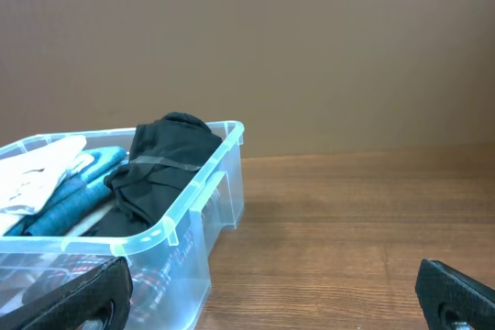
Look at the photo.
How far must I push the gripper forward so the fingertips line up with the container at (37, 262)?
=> Approx. 11.4 cm.
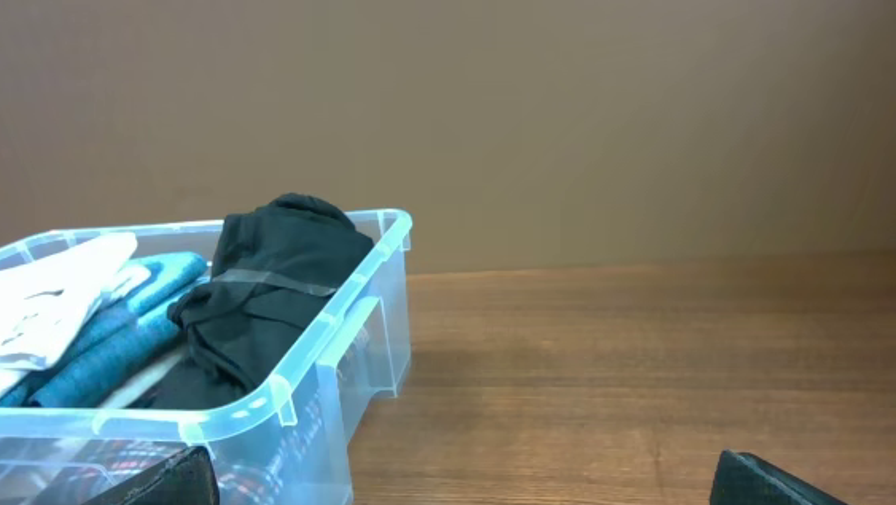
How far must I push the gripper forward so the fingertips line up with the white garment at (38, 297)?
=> Approx. 22.3 cm.
